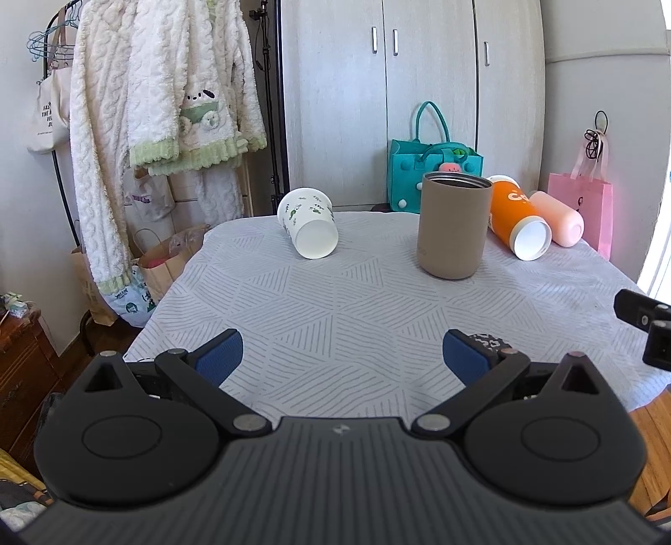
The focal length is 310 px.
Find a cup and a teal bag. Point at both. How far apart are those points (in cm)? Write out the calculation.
Cup: at (306, 211), depth ≈ 36.0 cm
Teal bag: at (411, 159), depth ≈ 86.5 cm
Difference in the image plane ≈ 33.8 cm
Depth difference = 86.5 - 36.0 = 50.5 cm
Total distance = √(difference in the image plane² + depth difference²) = √(33.8² + 50.5²) = 60.8 cm
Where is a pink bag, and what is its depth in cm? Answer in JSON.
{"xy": [588, 195], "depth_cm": 76.2}
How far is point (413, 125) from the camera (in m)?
1.003
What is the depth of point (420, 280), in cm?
32.4
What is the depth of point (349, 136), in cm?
100.7
